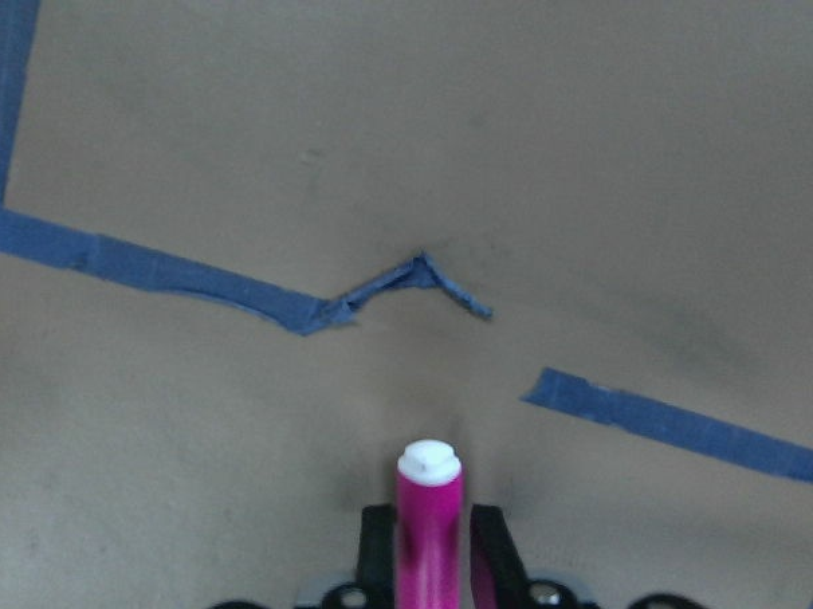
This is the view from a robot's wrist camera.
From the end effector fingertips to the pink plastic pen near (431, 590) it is 14 millimetres.
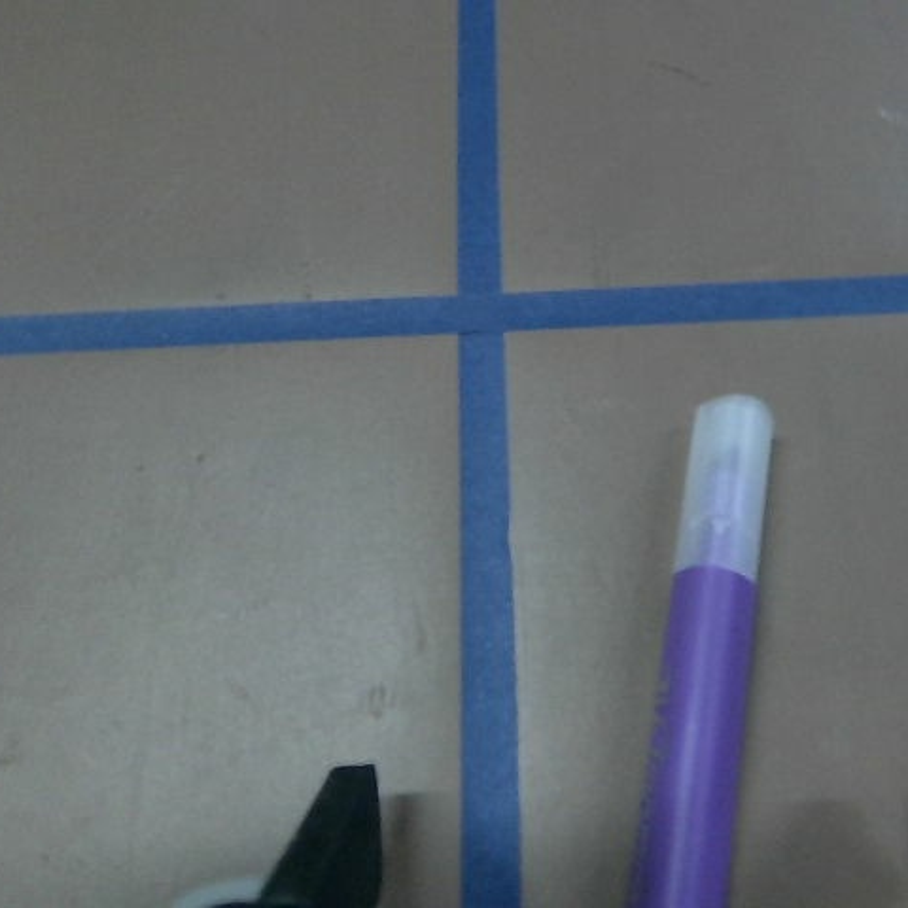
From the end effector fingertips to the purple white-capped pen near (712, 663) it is 25 millimetres.
